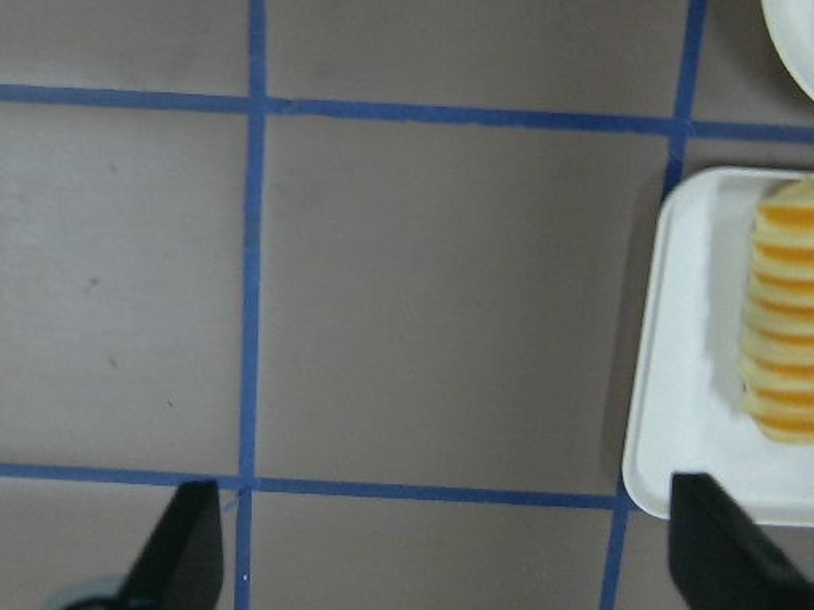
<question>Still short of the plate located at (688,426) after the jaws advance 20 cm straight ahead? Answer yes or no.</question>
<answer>yes</answer>
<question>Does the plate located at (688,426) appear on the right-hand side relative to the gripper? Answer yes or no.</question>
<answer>yes</answer>
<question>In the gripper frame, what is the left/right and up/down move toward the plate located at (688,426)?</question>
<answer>right: 17.1 cm, down: 9.2 cm</answer>
